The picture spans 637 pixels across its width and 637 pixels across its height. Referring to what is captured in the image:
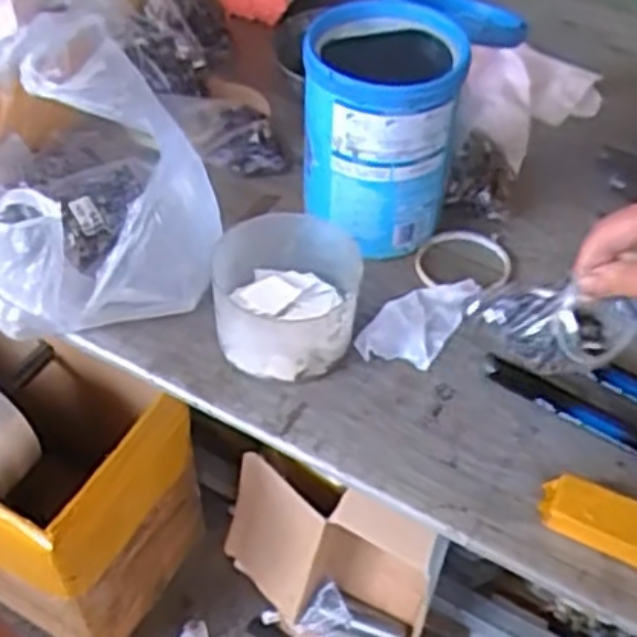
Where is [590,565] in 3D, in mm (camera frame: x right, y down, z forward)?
(183, 167, 603)

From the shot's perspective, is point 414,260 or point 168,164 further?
point 414,260

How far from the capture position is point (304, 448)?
665 mm

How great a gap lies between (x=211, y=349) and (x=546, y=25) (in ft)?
1.83

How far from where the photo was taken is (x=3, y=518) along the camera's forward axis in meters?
1.06

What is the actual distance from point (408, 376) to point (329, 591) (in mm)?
654

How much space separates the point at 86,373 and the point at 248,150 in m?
0.56

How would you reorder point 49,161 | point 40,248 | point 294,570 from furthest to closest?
point 294,570, point 49,161, point 40,248

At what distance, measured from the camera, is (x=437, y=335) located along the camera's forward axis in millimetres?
732

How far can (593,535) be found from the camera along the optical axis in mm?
607

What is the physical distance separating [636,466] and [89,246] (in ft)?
1.55

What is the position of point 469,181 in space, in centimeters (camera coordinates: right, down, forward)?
(13.6, -12.3, 82.0)

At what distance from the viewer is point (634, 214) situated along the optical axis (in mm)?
490

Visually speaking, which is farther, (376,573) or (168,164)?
(376,573)

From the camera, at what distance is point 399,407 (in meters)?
0.69

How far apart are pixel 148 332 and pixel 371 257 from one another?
0.670ft

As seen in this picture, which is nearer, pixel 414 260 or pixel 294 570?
pixel 414 260

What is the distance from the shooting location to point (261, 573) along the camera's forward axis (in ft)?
4.23

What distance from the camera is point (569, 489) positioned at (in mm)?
627

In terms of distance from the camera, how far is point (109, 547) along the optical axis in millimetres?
1150

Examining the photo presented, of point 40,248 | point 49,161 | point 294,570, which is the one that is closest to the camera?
point 40,248

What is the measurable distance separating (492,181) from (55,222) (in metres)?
0.38

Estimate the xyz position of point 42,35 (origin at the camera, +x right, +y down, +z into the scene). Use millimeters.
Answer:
(-211, -214, 695)
